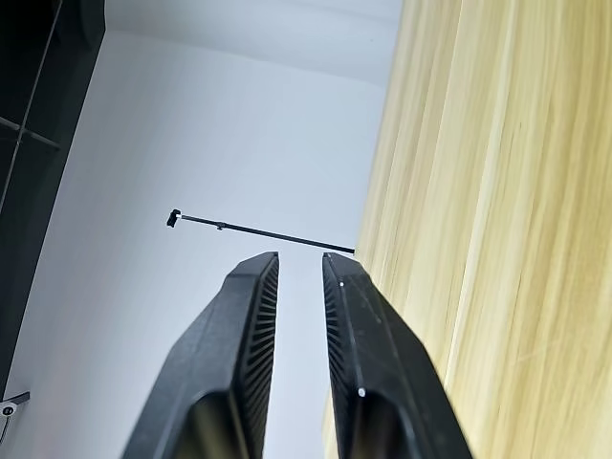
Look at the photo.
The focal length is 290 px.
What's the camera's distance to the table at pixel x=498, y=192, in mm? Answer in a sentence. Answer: The camera sees the table at pixel x=498, y=192 at a depth of 278 millimetres.
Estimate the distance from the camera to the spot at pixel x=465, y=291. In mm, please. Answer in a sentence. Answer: Looking through the camera, the spot at pixel x=465, y=291 is about 301 millimetres away.
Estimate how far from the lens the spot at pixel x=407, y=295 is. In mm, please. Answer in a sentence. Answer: The spot at pixel x=407, y=295 sits 443 millimetres from the camera.
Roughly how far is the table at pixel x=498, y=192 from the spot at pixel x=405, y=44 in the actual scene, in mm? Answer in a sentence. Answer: The segment joining the table at pixel x=498, y=192 and the spot at pixel x=405, y=44 has a length of 683 millimetres.
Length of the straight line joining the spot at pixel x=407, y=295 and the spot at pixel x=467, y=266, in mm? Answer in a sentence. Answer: The actual distance between the spot at pixel x=407, y=295 and the spot at pixel x=467, y=266 is close to 148 millimetres.
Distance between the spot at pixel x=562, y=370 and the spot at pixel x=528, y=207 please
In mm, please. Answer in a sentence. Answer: A straight line from the spot at pixel x=562, y=370 to the spot at pixel x=528, y=207 would be 125 millimetres long.
